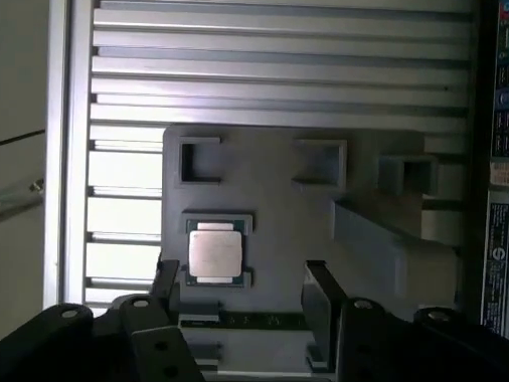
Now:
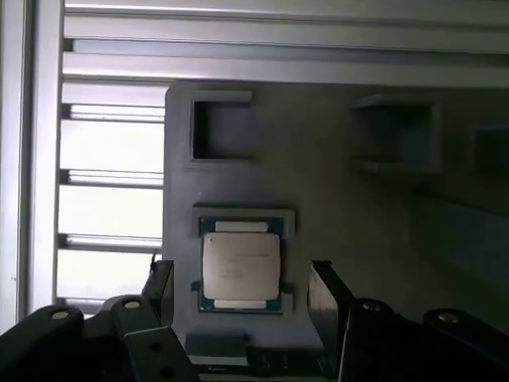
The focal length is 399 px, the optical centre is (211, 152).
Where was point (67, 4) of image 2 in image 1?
[94, 69]
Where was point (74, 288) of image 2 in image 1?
[98, 270]
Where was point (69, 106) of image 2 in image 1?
[95, 141]
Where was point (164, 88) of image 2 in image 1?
[162, 129]
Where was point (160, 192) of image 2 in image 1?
[159, 202]
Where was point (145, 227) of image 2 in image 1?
[149, 226]
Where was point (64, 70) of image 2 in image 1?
[91, 116]
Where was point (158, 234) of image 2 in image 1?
[158, 232]
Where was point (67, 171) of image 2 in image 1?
[93, 187]
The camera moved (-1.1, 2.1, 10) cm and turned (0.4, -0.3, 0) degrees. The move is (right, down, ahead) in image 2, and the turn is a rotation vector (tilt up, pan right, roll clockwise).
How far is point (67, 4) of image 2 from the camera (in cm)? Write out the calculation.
Match in image 1: (94, 69)
Lens distortion: small
Without the rotation = (94, 69) rotated by (-0.4, 0.3, 0) degrees = (96, 72)
Shift in y = 72 − 4 = 68 px
Pixels from centre = 72 − 152 = -80 px
Depth = (focal length × move down − pixels from centre × move ahead) / shift = (399 × 2.1 − (-80) × 10) / 68 = (837.9 − (-800)) / 68 = 1637.9 / 68 = 24.1 cm
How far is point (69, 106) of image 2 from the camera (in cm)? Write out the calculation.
Match in image 1: (95, 141)
Lens distortion: small
Without the rotation = (95, 141) rotated by (-0.4, 0.3, 0) degrees = (97, 144)
Shift in y = 144 − 106 = 38 px
Pixels from centre = 144 − 152 = -8 px
Depth = (focal length × move down − pixels from centre × move ahead) / shift = (399 × 2.1 − (-8) × 10) / 38 = (837.9 − (-80)) / 38 = 917.9 / 38 = 24.2 cm
